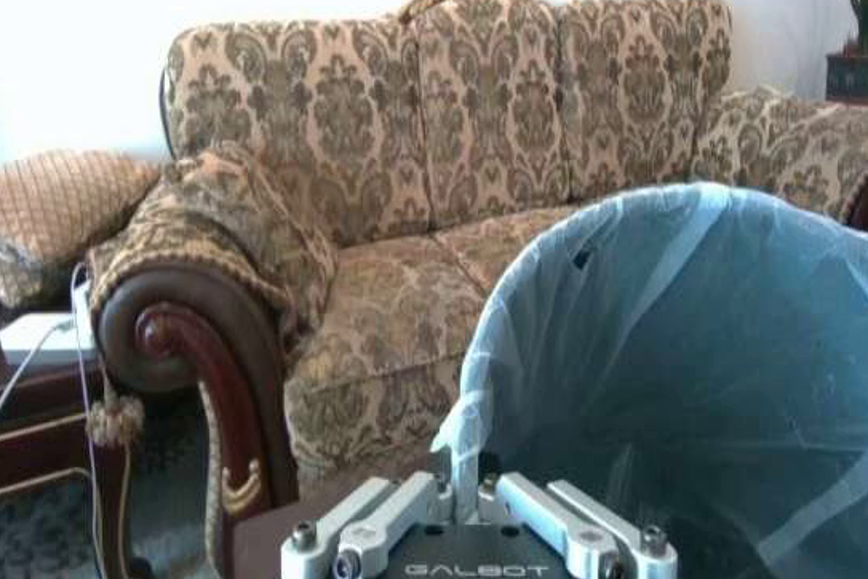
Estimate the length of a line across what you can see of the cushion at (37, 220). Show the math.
Real span ≈ 34.1 cm
Opposite edges: (20, 160), (57, 288)
Span in the image = √((57 − 20)² + (288 − 160)²) = 133 px
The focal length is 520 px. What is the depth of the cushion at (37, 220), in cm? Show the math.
Depth = focal length × real span / span in the image = 520 × 34.1 / 133 = 133.3 cm
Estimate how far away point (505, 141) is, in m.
1.81
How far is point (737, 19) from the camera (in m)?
2.42
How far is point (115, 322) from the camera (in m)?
0.98
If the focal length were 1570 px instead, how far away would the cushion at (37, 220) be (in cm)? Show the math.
Depth = focal length × real span / span in the image = 1570 × 34.1 / 133 = 402.5 cm
